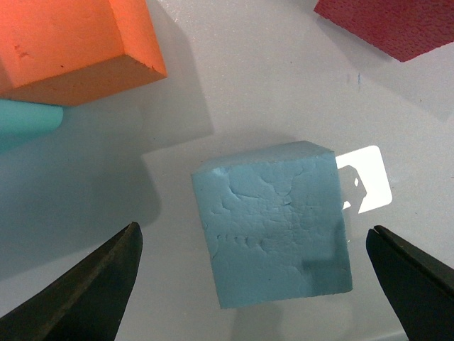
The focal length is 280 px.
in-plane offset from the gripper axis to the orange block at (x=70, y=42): left 7.0 centimeters; up 5.9 centimeters
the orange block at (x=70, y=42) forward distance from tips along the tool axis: 4.4 centimeters
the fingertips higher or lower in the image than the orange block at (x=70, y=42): lower
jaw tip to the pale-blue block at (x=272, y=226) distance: 1.3 centimeters
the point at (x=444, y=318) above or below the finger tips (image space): below
